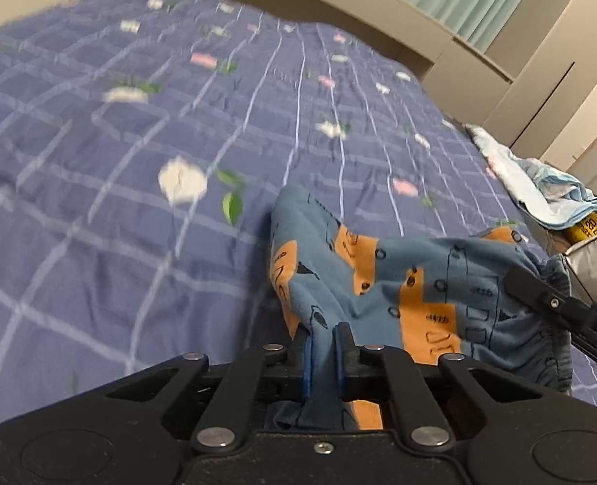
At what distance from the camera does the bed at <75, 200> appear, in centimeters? ~21.7 centimeters
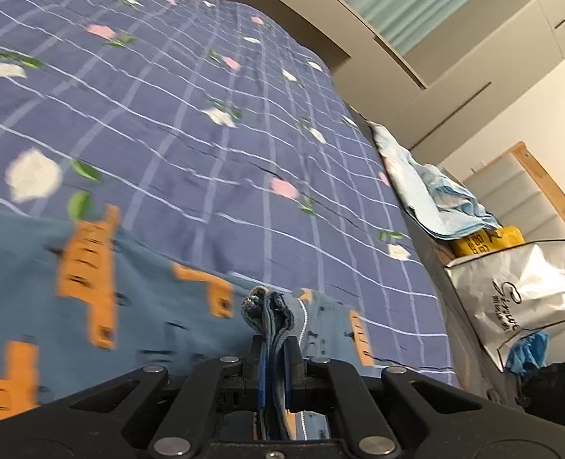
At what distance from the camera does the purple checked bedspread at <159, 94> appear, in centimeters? ~39.4 centimeters
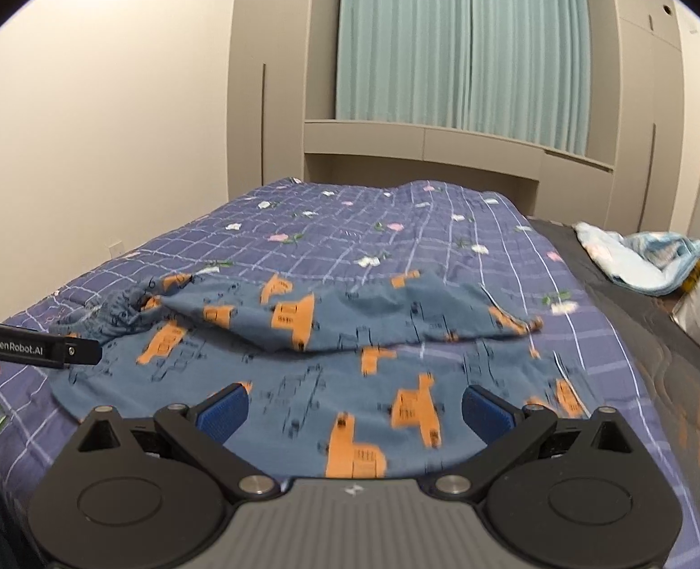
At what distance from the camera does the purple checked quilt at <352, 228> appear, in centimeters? ~80.0 centimeters
